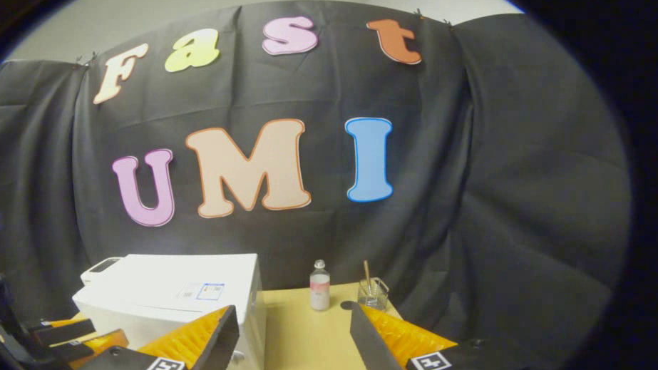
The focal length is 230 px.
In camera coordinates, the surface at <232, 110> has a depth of 0.614 m.
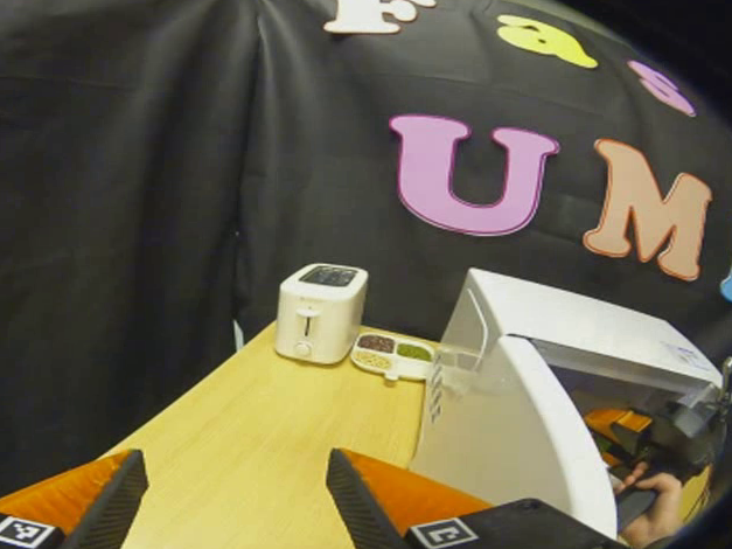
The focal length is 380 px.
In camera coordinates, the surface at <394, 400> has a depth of 0.536 m.
